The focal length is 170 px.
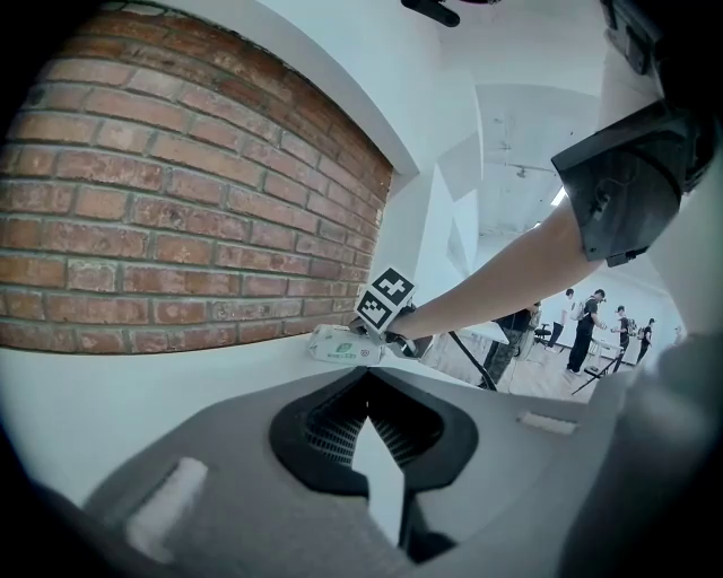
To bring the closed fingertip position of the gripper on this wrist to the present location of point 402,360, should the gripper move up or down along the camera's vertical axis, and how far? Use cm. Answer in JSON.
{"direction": "down", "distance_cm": 14.8}

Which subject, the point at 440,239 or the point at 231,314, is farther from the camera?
the point at 440,239

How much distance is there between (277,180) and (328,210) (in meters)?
0.165

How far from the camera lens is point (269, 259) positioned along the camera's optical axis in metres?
0.361

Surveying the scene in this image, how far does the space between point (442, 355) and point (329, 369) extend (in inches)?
92.41

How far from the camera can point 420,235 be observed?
0.583m

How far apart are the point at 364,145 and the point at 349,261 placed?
1.350ft

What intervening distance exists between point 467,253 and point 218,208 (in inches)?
98.06

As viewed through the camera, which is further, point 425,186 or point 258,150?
point 425,186

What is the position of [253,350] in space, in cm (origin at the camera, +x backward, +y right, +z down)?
(-32.8, -24.5, 14.0)

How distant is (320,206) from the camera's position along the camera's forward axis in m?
0.432

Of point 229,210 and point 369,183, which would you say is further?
point 369,183

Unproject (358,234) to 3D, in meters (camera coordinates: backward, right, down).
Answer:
(-0.585, -0.019, -0.189)

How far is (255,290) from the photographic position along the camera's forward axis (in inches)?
13.84

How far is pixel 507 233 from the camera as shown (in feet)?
12.186

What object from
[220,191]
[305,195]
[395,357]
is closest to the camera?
[220,191]

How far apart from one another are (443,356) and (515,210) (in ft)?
11.143

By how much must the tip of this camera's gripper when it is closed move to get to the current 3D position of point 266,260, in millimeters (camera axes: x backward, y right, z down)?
(-245, -231, -116)

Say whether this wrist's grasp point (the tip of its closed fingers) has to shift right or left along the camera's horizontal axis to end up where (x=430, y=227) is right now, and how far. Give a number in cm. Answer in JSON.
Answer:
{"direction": "right", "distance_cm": 25.5}

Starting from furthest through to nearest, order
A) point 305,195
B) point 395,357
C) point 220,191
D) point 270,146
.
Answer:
point 395,357
point 305,195
point 270,146
point 220,191

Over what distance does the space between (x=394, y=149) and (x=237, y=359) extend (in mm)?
729

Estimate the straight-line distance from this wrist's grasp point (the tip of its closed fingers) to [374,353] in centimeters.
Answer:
28.6

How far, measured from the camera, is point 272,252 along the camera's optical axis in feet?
1.191

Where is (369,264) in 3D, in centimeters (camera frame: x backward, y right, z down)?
(-68.5, 2.4, -9.3)

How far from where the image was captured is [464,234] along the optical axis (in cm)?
157.1

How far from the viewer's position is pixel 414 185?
0.594m

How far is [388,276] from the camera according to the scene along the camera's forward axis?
268 millimetres
